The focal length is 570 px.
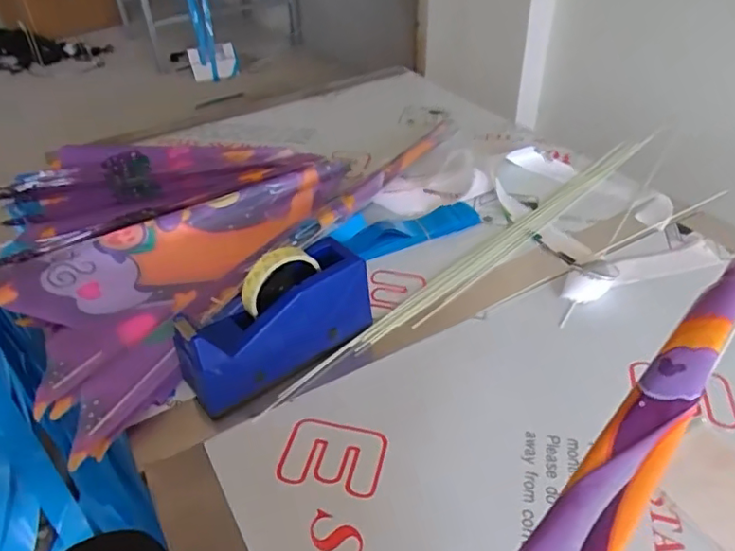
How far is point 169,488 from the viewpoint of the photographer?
52.3 centimetres

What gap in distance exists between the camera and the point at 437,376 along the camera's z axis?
0.610m

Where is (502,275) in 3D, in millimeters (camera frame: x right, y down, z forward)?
(168, -1, 711)

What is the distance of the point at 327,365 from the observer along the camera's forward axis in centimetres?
61.0

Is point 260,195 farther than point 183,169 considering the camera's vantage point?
No

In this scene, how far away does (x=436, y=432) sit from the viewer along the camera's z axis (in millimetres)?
602

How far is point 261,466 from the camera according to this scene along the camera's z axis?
54.3cm

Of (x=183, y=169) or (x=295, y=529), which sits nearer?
(x=295, y=529)

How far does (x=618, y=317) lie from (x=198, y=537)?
1.619 ft

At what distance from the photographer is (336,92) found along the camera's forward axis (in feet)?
4.040

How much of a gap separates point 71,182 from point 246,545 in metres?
0.693

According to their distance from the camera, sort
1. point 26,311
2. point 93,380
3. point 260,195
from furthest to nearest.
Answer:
point 260,195, point 26,311, point 93,380

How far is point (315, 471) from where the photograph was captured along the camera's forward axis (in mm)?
511

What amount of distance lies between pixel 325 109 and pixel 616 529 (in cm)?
106.3

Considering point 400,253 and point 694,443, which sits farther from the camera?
point 400,253

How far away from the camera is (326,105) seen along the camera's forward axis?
1237 mm

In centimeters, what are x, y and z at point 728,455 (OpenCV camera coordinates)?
(32.0, 16.0, 50.6)

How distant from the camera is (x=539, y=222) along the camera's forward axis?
79.5 centimetres

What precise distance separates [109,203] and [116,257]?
21.5 cm

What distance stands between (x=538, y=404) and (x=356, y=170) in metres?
0.462

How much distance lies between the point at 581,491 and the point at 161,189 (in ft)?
2.505

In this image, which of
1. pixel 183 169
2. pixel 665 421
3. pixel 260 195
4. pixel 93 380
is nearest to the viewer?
pixel 665 421

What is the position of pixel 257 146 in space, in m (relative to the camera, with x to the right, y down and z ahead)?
(-0.195, -0.228, 1.007)
